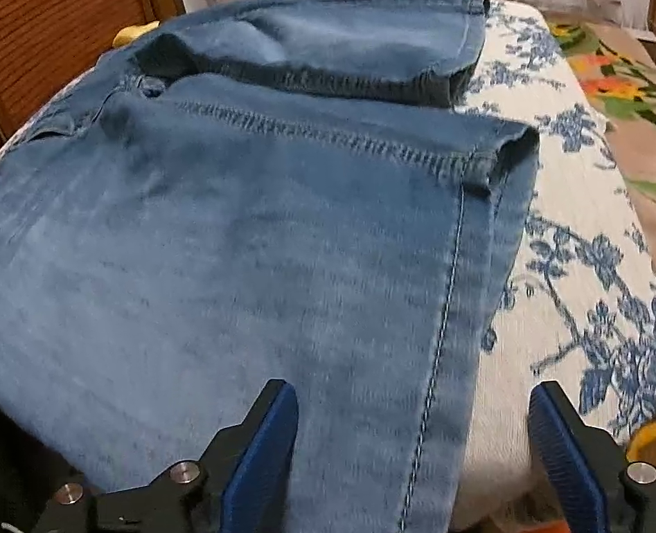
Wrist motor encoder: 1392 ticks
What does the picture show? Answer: A blue denim garment lies on a white surface with a blue floral print, with a gripper's black and blue jaws in the foreground.
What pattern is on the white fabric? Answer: Blue flowers and branches.
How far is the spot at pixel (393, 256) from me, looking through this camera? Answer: About 0.164 metres
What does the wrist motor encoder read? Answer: 1392 ticks
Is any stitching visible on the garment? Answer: Yes, along its edges.
